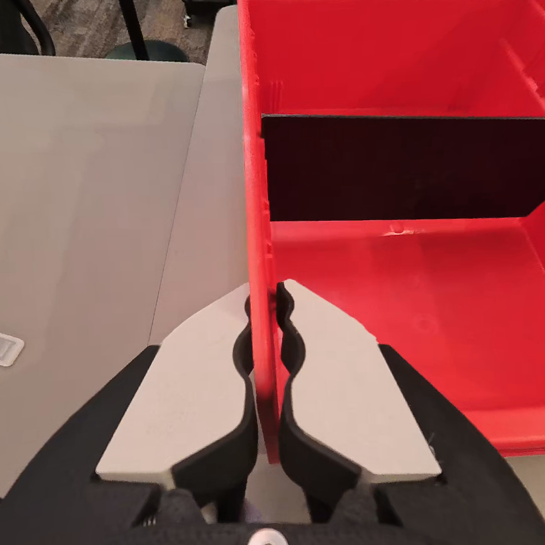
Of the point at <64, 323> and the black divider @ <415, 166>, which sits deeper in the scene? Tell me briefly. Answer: The point at <64, 323>, I'd say.
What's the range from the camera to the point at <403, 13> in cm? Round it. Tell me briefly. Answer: 26 cm or so.
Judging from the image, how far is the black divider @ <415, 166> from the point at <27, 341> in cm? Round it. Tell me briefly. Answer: Around 29 cm, point to point.
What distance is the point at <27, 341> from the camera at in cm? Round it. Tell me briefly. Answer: The point at <27, 341> sits about 26 cm away.
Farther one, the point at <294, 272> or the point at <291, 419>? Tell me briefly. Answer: The point at <294, 272> is the more distant one.
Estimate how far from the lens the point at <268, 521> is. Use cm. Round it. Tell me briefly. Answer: Roughly 15 cm from the viewpoint.
